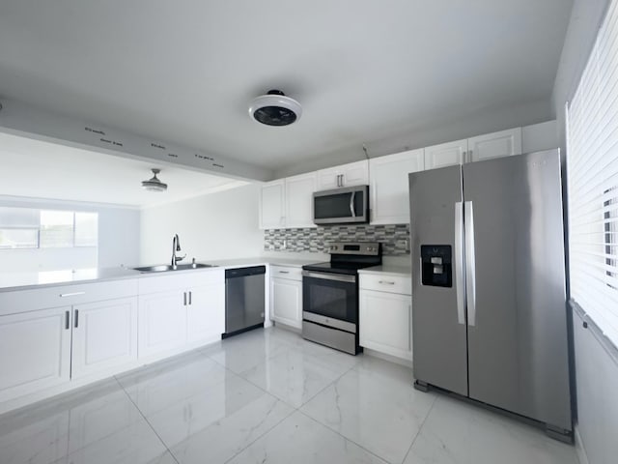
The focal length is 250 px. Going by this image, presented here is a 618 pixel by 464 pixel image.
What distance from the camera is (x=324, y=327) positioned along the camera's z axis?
2.83 metres

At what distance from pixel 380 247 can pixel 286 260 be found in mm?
1446

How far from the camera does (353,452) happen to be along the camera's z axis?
4.68ft

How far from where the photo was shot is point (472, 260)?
69.6 inches

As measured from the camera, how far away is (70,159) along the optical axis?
3.58m

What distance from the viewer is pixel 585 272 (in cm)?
128

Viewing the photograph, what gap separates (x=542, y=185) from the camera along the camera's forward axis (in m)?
1.56

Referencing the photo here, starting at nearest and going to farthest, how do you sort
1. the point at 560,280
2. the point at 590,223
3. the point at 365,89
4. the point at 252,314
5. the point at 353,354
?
the point at 590,223, the point at 560,280, the point at 365,89, the point at 353,354, the point at 252,314

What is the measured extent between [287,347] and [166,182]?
404 centimetres

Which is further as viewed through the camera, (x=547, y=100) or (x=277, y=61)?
(x=547, y=100)

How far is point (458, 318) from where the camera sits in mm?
1823

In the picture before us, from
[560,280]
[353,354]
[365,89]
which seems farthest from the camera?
[353,354]

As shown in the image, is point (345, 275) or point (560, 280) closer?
point (560, 280)

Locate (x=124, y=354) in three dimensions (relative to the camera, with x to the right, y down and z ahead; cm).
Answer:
(-166, 110, 227)

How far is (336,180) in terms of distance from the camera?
10.2 feet

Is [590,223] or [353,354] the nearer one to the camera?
[590,223]

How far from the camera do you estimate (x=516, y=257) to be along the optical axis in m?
1.63

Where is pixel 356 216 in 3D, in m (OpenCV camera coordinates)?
(0.53, -0.18, 2.83)

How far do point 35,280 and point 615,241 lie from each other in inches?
142

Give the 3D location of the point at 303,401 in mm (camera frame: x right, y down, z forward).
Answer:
(-39, 1258, 1878)

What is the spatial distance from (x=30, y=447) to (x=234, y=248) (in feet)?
11.8

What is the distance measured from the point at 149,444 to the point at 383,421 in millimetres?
1449

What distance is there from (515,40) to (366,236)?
2100mm
